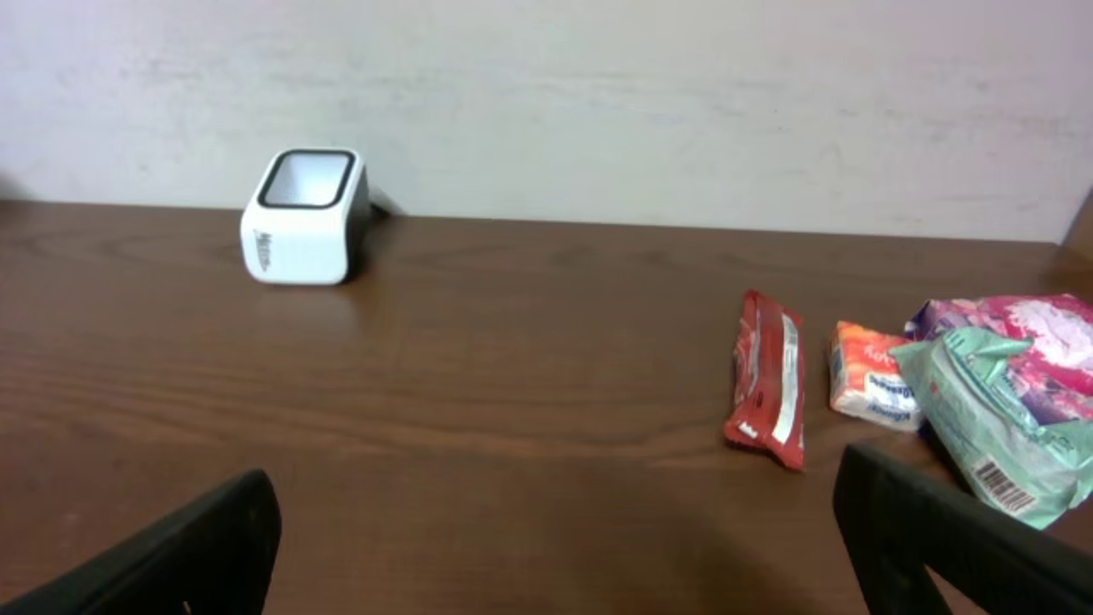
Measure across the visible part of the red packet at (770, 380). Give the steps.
Real size ~ 4.2 cm
Edge pixels: (736, 380), (803, 380)
Size in the image = 803 - 736 = 67 px
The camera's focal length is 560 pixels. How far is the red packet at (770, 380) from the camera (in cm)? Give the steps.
Depth = focal length * real size / size in the image = 560 * 4.2 / 67 = 35.1 cm
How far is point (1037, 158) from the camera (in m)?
0.566
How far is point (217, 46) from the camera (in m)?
0.534
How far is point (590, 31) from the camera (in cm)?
51.6
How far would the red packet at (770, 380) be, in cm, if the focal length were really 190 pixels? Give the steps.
Depth = focal length * real size / size in the image = 190 * 4.2 / 67 = 11.9 cm
